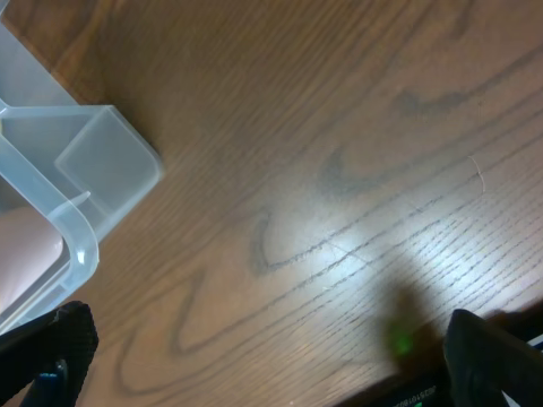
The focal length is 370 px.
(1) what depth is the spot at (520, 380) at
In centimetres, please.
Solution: ~6.6 centimetres
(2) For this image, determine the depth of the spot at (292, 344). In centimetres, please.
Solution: ~34.0 centimetres
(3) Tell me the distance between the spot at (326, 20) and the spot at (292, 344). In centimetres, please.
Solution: ~27.0 centimetres
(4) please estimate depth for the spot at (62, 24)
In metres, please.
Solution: ~0.264 metres
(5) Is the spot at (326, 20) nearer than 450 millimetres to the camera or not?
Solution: yes
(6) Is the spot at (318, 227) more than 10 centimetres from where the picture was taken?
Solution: yes
